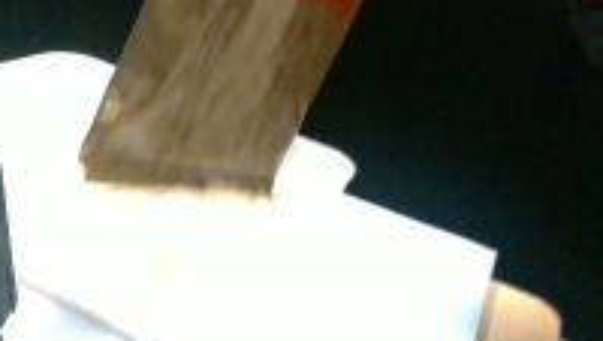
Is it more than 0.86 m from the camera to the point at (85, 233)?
nope
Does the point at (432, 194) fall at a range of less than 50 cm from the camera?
nope
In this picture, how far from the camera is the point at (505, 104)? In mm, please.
Estimated at 940 mm.
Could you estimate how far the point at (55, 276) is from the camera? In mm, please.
The depth is 348 mm.
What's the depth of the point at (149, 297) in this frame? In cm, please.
The point at (149, 297) sits about 35.2 cm away.
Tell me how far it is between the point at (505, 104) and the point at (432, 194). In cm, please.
Around 17.1 cm, point to point.
